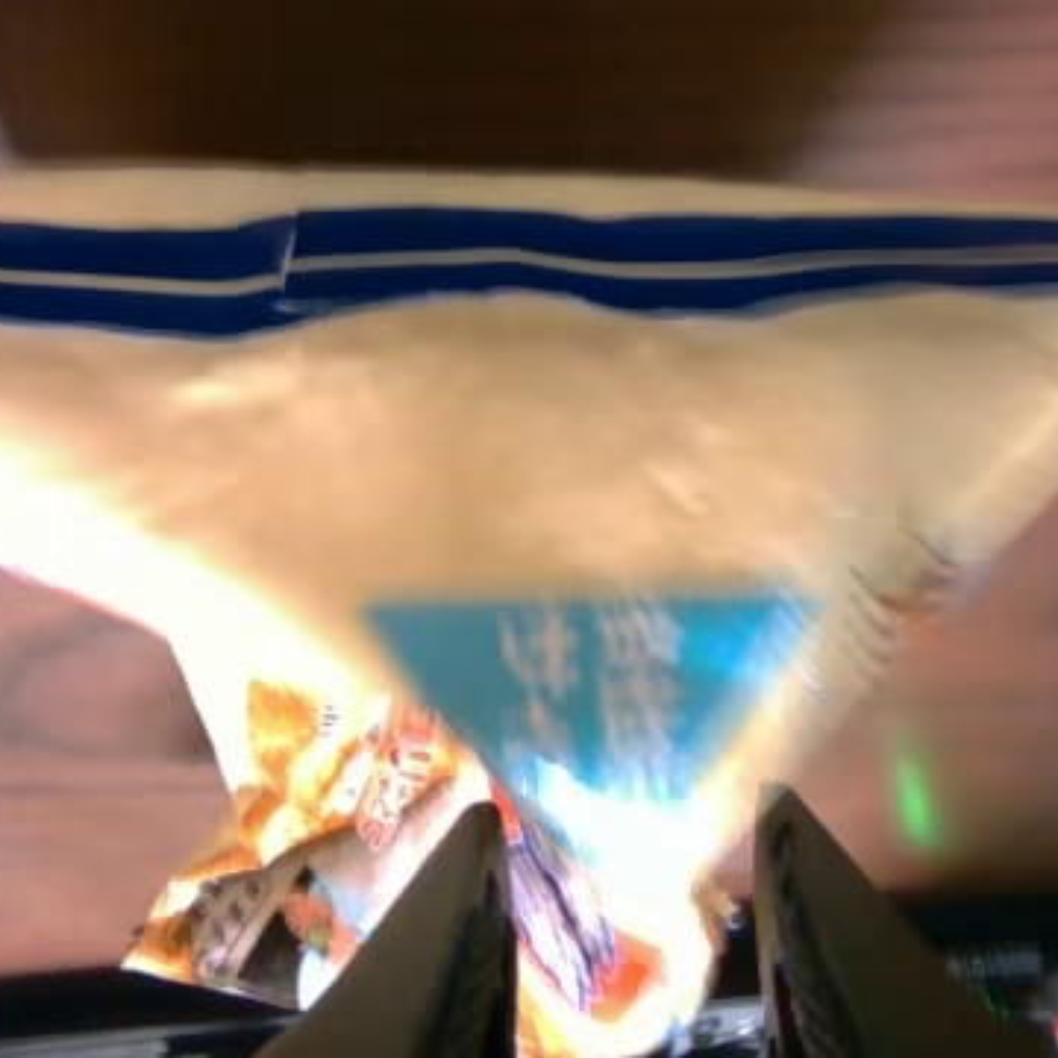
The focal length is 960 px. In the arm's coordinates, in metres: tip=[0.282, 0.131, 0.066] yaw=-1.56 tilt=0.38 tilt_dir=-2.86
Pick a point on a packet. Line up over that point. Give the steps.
Packet: pixel (527, 454)
Where the gripper would land: (554, 387)
Offset right in the image ≈ -0.005 m
Offset up in the image ≈ -0.013 m
Image right, in the arm's axes = (cos(yaw), sin(yaw)) = (cos(-1.56), sin(-1.56)) = (0.011, -1.000)
Image up, in the arm's axes = (-sin(yaw), cos(yaw)) = (1.000, 0.011)
Move = offset right × image right + offset up × image up = -0.005 × (0.011, -1.000) + (-0.013) × (1.000, 0.011) = (-0.013, 0.005) m
Goal = tip + move = (0.282, 0.131) + (-0.013, 0.005) = (0.269, 0.136) m
Distance to move = √((-0.013)² + 0.005²) = 0.014 m
Already lined up (within 0.02 m)? 0.014 < 0.02, so yes
